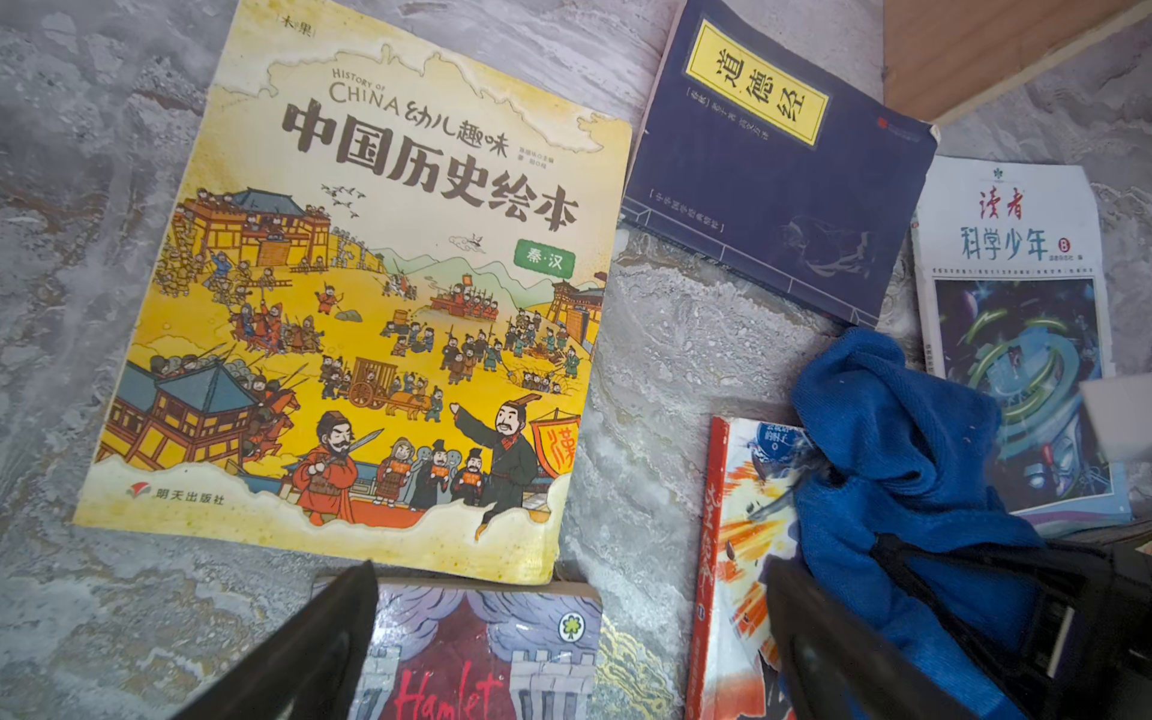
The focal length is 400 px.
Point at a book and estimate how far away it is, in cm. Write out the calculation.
Location: (345, 406)
Edges: (313, 552), (408, 34)
Size in pixels = √((408 − 313)² + (552 − 34)²) = 527 px
True size ≈ 23.2 cm
Depth = focal length × true size / size in pixels = 400 × 23.2 / 527 = 17.6 cm
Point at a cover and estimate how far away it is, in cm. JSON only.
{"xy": [1005, 228], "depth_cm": 30.4}
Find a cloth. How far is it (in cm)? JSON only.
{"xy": [902, 428], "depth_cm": 21.5}
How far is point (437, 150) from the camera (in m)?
0.200
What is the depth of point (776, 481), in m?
0.225
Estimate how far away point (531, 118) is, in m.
0.213
